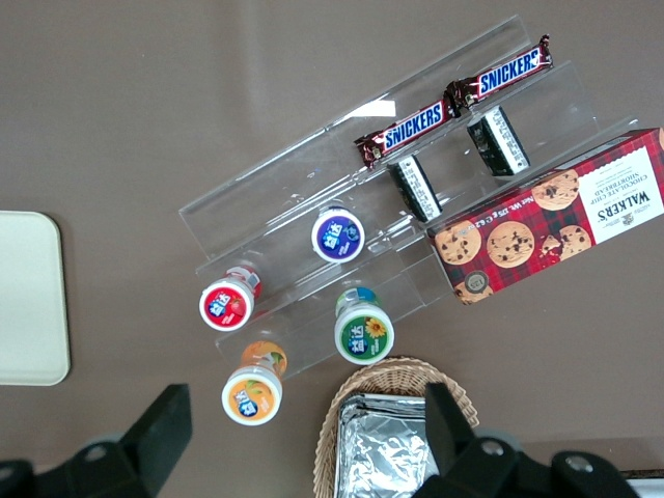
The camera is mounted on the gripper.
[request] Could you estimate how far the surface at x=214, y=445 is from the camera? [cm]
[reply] 62.7 centimeters
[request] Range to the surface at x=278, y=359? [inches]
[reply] 18.4 inches
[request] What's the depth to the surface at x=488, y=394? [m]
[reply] 0.621 meters
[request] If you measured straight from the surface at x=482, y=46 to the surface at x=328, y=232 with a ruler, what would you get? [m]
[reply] 0.340 meters
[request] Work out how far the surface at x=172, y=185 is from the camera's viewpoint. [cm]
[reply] 55.9 centimeters
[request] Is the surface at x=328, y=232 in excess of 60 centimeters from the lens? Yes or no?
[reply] no
